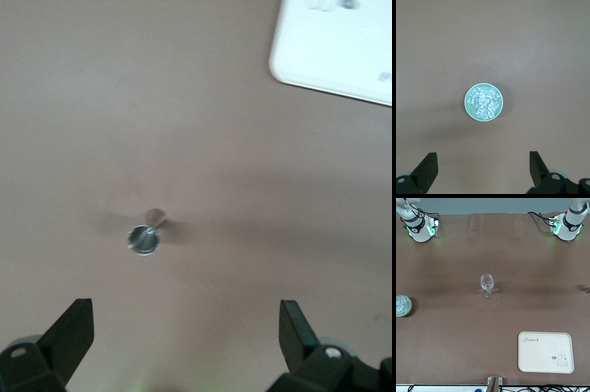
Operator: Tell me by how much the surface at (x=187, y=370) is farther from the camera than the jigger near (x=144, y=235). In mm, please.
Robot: 159 millimetres
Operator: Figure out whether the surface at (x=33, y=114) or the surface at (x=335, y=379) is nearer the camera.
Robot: the surface at (x=335, y=379)
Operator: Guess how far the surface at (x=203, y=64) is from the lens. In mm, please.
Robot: 529 millimetres
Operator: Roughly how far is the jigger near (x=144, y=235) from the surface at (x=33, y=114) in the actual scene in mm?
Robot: 291 millimetres
